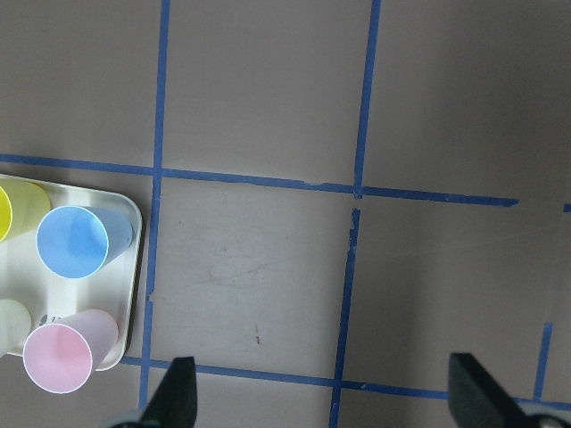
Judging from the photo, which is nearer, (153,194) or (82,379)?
(82,379)

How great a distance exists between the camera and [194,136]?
0.490 metres

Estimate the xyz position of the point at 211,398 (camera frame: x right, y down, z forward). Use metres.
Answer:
(-0.096, 0.230, 0.521)

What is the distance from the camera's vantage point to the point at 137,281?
51.1cm

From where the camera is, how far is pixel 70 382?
1.466 ft

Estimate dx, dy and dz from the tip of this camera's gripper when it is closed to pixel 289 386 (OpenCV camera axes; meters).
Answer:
(-0.011, 0.155, 0.354)

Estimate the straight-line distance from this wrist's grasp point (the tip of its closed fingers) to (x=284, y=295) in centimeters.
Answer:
34.6

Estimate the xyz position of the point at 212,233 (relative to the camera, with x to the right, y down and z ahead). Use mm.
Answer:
(-91, 21, 501)

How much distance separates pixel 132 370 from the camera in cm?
52.2

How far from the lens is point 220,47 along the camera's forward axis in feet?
1.571

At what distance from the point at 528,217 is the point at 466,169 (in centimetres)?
9.2

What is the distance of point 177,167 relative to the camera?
1.624 feet

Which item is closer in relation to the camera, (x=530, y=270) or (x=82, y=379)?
(x=82, y=379)

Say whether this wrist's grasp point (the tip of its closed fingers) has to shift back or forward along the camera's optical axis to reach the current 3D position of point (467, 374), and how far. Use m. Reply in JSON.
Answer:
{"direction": "back", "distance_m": 0.031}

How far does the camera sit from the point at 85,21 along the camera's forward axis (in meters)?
0.483

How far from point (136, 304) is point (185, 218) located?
0.126 metres

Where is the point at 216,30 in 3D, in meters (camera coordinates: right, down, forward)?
(-0.083, -0.214, 0.477)

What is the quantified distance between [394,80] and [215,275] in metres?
0.311

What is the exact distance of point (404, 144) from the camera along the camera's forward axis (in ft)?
1.573

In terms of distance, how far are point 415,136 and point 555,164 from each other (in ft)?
0.536

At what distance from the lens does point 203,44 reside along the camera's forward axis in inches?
18.88

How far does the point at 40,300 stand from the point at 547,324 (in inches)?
24.39

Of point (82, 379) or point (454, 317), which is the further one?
point (454, 317)

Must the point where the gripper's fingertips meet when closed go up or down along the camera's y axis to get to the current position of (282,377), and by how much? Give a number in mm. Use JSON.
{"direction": "down", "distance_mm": 144}

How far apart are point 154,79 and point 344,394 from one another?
17.49 inches
